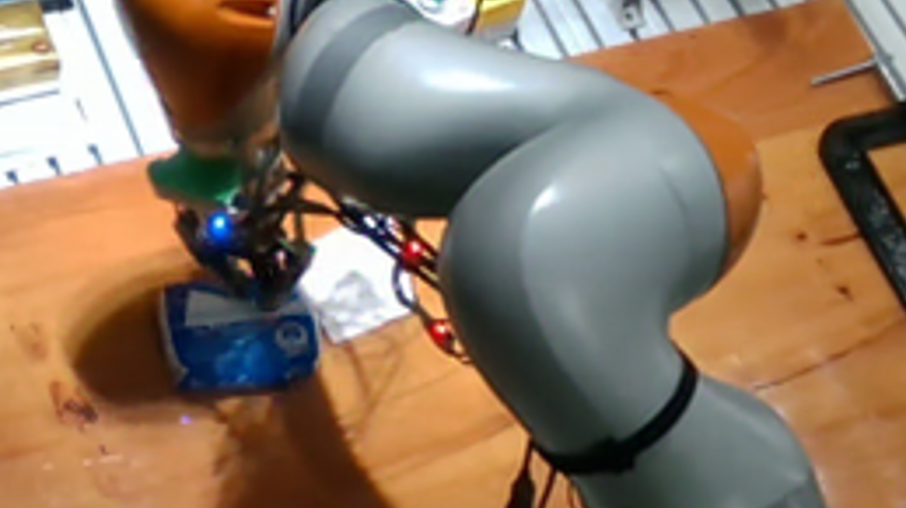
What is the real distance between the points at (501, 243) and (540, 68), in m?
0.17
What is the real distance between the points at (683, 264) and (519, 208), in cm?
10.3
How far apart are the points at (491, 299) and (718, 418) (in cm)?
15.3
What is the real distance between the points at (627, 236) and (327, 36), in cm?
27.3
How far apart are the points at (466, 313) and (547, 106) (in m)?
0.16
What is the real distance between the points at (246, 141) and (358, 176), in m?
0.25
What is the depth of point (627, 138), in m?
0.91
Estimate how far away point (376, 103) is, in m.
1.02
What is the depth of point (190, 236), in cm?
146.1
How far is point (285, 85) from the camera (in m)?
1.07
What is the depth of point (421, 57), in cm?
101.5
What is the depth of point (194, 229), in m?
1.46
